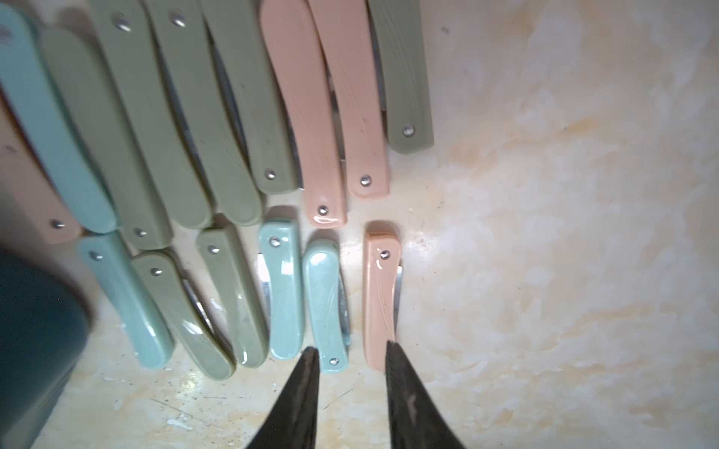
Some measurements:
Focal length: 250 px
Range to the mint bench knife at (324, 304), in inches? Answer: Looks like 6.4 inches.
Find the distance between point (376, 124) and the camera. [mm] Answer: Maybe 120 millimetres.
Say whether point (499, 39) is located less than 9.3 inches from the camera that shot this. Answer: yes
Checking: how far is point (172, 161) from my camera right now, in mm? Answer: Point (172, 161) sits about 127 millimetres away.
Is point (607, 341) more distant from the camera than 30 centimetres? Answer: no
